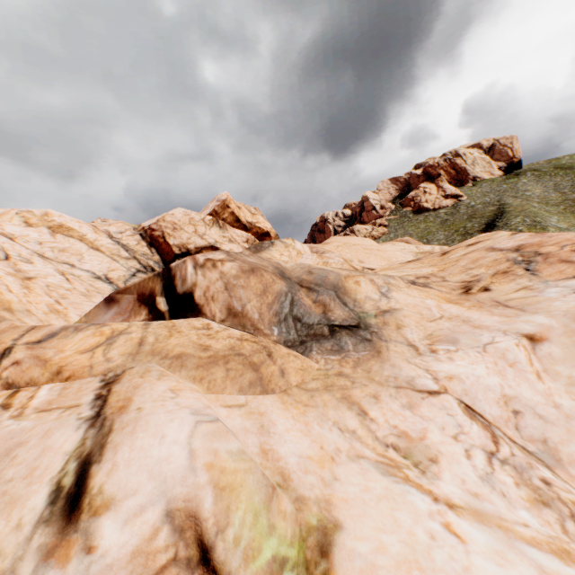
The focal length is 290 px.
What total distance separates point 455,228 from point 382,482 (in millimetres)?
69453

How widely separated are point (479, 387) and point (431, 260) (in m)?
12.2

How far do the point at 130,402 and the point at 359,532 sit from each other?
416cm

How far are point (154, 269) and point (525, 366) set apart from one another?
2060 centimetres

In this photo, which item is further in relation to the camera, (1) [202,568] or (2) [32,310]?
(2) [32,310]

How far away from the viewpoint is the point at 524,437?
634cm

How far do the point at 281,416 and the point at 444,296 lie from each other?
919 centimetres

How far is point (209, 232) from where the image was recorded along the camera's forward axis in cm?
2222

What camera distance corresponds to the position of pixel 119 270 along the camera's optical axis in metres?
18.0

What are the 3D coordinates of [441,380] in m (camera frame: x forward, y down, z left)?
(7.51, 2.43, -4.02)

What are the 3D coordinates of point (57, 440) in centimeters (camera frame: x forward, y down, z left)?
(425, 226, 339)

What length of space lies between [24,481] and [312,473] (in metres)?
4.08

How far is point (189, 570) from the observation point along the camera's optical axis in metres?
3.24

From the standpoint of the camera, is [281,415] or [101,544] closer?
[101,544]

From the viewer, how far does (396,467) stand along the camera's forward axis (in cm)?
533

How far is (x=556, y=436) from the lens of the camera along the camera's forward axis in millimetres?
6328

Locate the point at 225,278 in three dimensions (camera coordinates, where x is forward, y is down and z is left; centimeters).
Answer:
(948, -31, 203)

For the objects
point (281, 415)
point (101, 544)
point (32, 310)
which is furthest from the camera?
point (32, 310)

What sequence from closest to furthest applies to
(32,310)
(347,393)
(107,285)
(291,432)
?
(291,432) < (347,393) < (32,310) < (107,285)

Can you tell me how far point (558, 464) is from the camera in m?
5.83

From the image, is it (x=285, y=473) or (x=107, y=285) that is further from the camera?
(x=107, y=285)

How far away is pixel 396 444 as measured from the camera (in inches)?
232

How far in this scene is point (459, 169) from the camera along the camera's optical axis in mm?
77500
